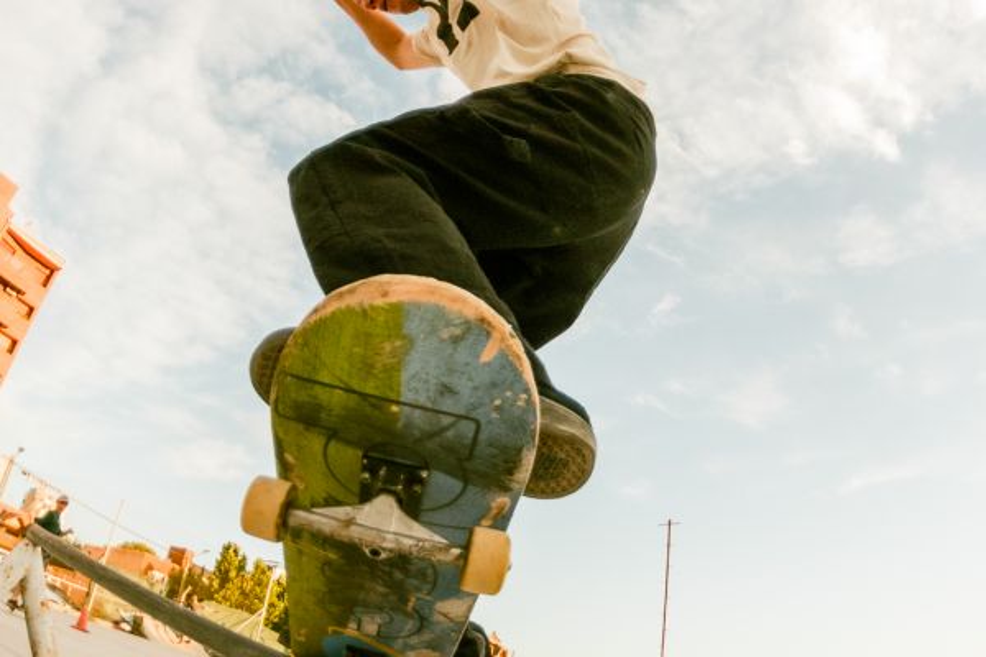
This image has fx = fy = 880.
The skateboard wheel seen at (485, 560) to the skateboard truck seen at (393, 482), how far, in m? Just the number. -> 0.109
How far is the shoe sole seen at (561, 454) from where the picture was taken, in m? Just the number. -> 0.956
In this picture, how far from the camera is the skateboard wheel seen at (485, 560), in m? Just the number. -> 0.758
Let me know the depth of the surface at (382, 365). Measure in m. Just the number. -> 0.782
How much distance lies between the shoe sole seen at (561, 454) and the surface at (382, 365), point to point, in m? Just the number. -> 0.266
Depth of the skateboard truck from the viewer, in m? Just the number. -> 0.790
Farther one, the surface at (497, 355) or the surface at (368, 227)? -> surface at (368, 227)
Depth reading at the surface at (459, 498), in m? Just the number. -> 0.798
